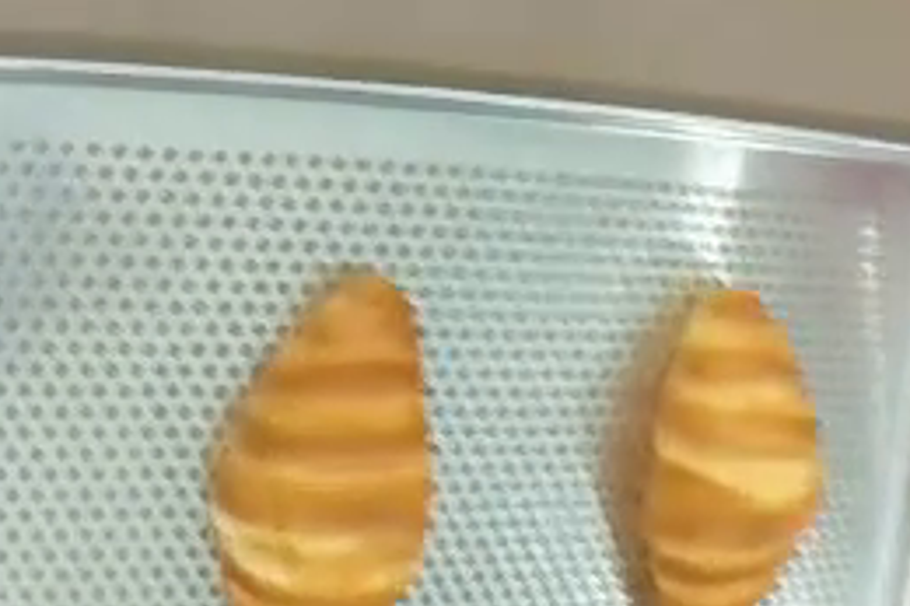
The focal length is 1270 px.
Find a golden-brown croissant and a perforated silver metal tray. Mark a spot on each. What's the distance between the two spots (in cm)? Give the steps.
Golden-brown croissant: at (323, 481), depth ≈ 38.9 cm
Perforated silver metal tray: at (61, 197), depth ≈ 38.5 cm
Offset in the image plane ≈ 12.2 cm
Depth offset = 38.9 - 38.5 = 0.4 cm
Distance = √(offset in the image plane² + depth offset²) = √(12.2² + 0.4²) = 12.2 cm
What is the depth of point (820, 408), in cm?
50.6
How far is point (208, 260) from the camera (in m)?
0.406
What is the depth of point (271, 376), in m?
0.402
